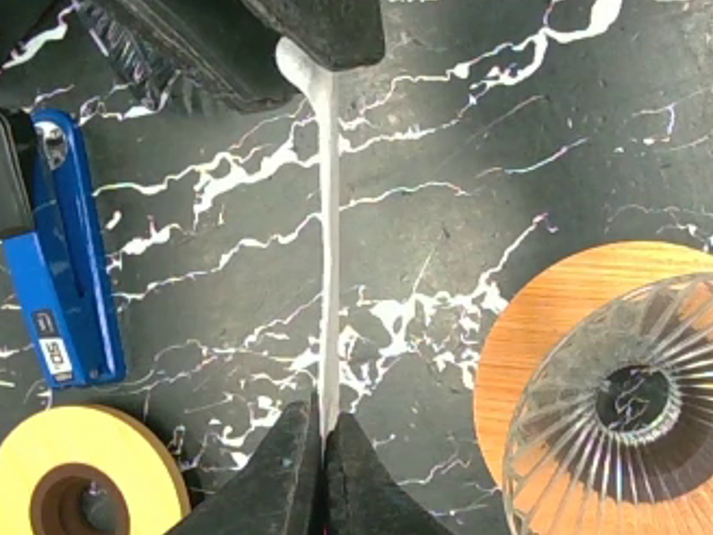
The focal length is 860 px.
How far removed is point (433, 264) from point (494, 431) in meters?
0.160

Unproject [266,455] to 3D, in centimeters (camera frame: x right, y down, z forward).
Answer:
(-1.2, 2.6, 11.6)

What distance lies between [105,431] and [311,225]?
0.152 meters

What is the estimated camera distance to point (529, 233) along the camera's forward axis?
0.409 meters

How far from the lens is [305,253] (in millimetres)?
436

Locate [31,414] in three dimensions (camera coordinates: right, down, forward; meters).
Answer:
(-0.186, 0.084, 0.477)

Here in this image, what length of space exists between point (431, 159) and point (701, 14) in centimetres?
13.6

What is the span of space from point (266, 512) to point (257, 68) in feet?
0.275

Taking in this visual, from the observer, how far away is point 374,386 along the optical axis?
428mm

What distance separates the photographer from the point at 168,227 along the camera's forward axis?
1.496 feet

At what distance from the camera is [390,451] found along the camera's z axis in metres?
0.425

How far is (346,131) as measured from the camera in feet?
1.416

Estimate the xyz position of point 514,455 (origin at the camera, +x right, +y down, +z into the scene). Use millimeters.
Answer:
(49, 58, 263)

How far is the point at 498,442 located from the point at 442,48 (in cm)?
22.0

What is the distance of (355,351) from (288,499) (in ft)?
1.088

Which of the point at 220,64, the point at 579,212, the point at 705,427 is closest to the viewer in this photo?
the point at 220,64

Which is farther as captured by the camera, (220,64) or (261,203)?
(261,203)

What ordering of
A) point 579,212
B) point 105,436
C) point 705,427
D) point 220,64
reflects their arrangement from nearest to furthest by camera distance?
point 220,64 → point 705,427 → point 579,212 → point 105,436

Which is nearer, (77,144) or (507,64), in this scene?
(507,64)

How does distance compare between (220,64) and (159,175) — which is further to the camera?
(159,175)

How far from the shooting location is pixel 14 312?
18.89 inches

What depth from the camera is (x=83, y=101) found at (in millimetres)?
469

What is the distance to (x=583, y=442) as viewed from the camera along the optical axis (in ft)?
0.864
